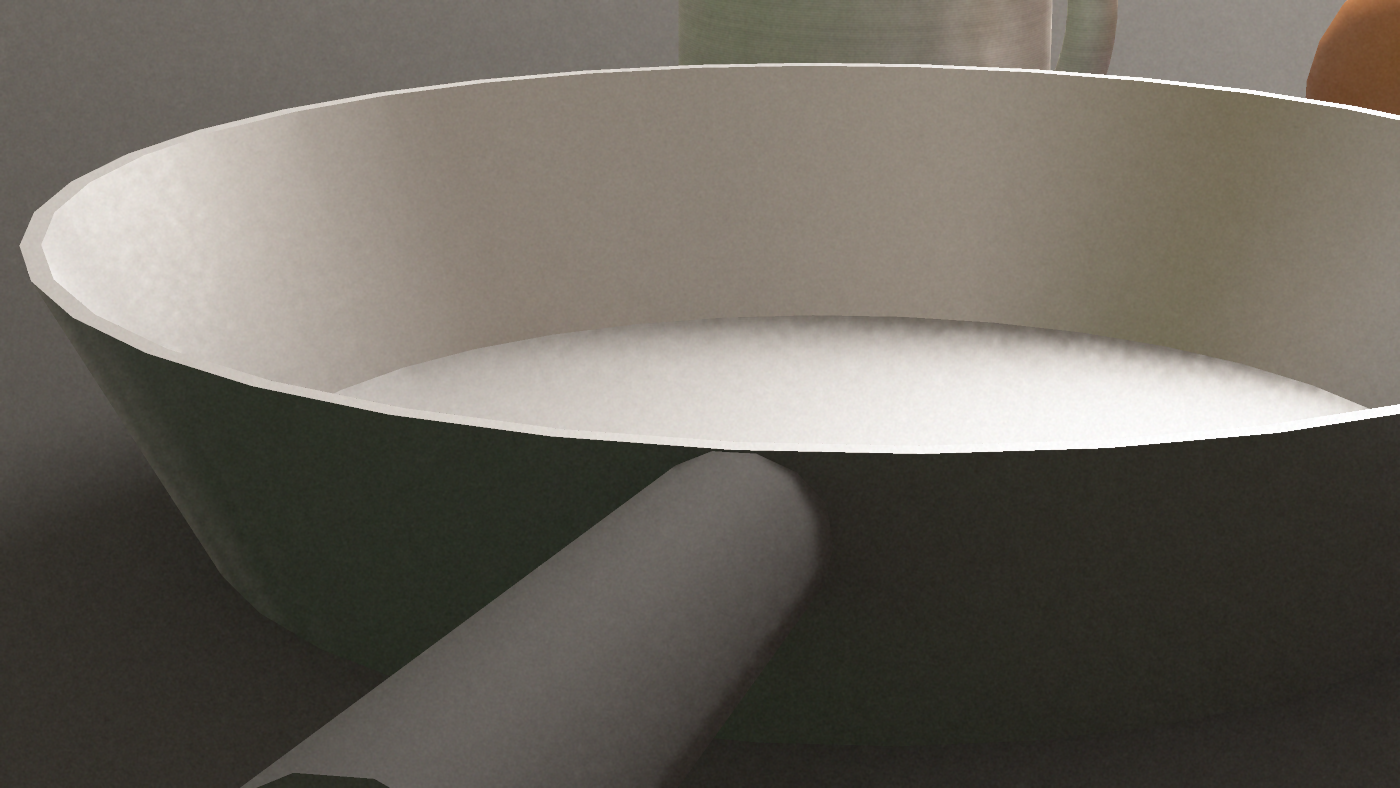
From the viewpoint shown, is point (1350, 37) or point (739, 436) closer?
point (739, 436)

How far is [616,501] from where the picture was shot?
14.00 inches

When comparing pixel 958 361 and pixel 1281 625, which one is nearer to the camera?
pixel 1281 625

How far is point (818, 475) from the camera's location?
1.140ft

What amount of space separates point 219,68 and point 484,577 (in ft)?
1.529

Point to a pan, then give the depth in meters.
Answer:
(765, 327), 0.552 meters

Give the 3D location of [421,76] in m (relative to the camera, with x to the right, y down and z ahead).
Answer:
(-0.072, -0.082, 0.805)

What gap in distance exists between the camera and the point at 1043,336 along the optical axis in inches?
21.50

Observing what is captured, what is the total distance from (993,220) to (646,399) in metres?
0.086

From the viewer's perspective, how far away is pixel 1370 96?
58.4 centimetres

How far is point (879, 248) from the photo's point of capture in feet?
1.844

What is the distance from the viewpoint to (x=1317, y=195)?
0.530m

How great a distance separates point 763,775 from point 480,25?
0.535m

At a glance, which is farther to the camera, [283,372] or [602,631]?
[283,372]

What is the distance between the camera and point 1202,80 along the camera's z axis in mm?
800

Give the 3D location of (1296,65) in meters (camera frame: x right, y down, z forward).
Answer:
(0.157, -0.087, 0.821)

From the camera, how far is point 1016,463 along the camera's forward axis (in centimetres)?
34.7

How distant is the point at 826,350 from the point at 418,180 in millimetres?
77
